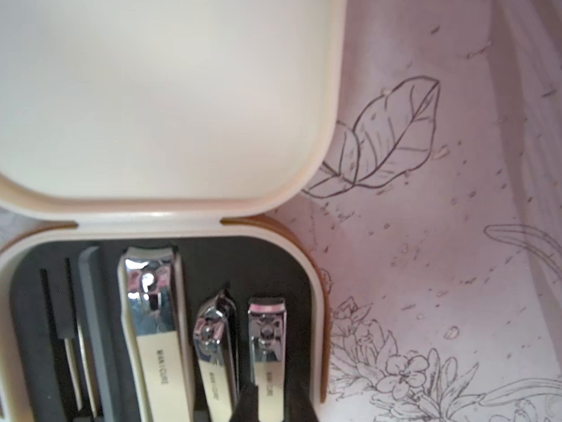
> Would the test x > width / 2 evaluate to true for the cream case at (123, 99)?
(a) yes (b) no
(b)
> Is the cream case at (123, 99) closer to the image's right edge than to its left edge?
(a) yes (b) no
(b)
